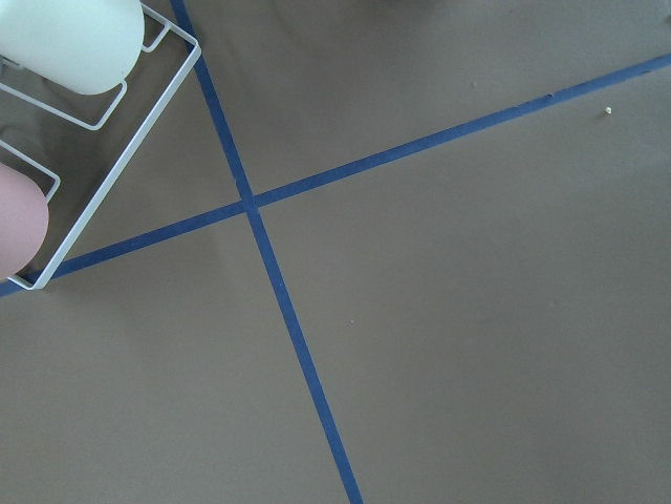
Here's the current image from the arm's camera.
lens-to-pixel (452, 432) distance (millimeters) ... 390
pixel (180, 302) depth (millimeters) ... 378
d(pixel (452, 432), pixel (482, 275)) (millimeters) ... 128
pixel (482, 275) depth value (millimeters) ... 397
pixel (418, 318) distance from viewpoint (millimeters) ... 392
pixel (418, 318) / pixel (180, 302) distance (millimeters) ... 188
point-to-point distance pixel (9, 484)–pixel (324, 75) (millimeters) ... 396
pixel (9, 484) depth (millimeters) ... 363
